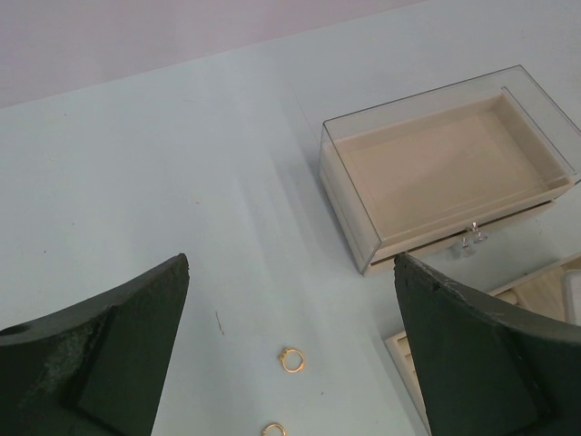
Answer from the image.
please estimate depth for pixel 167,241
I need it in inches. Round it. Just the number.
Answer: 16
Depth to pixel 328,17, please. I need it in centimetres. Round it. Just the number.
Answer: 54
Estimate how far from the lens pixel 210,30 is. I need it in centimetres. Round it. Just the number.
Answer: 49
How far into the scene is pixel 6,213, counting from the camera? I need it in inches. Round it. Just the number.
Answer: 17
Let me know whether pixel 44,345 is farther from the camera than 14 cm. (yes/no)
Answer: no
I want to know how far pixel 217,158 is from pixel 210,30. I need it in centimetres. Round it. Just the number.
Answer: 19
